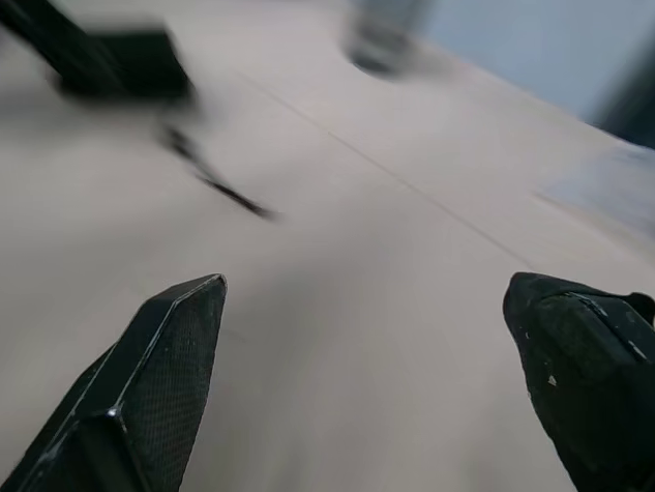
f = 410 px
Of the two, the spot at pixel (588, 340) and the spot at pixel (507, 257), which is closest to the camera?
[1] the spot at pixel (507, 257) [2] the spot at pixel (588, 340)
[2] the spot at pixel (588, 340)
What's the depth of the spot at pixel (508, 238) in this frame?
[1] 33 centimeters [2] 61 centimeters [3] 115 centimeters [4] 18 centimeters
[1] 33 centimeters
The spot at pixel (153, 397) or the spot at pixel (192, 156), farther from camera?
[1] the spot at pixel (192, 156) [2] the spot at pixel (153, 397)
[1] the spot at pixel (192, 156)
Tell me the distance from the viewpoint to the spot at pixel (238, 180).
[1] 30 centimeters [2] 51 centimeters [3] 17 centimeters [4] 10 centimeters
[1] 30 centimeters
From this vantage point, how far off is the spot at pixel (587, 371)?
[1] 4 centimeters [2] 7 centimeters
[2] 7 centimeters
